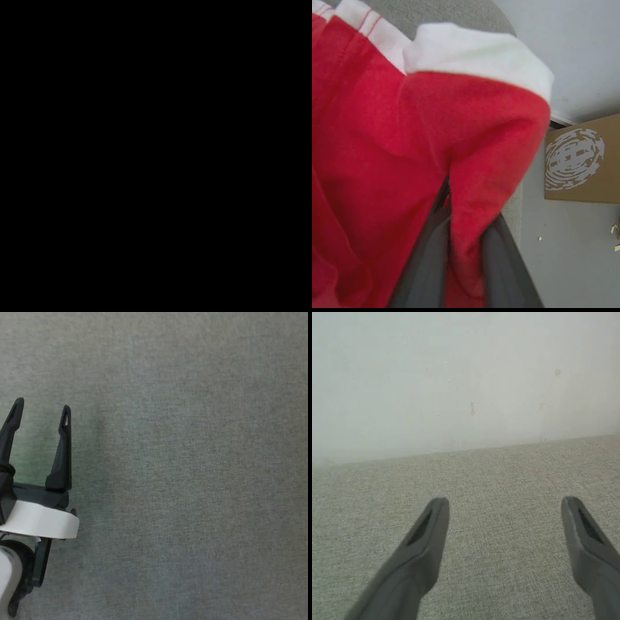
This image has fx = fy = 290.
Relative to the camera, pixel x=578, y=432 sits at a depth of 0.46 meters.
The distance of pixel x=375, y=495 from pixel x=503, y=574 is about 0.13 meters.
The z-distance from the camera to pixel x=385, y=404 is 0.40 meters.
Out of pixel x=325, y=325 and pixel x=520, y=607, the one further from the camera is pixel x=325, y=325.
